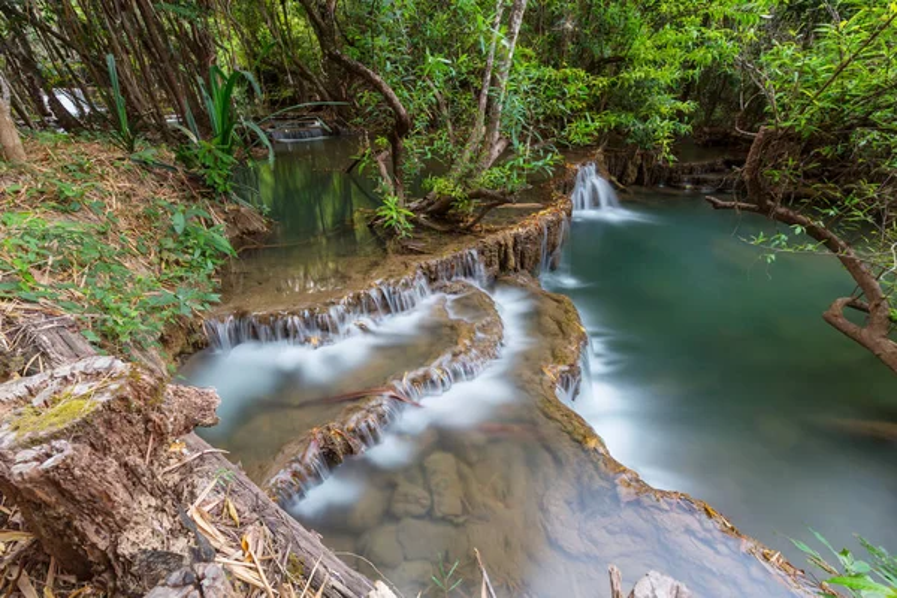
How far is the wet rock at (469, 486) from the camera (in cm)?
266.2
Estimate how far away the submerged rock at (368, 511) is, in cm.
256.4
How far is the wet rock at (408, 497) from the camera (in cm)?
260.2
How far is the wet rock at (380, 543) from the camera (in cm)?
237.1
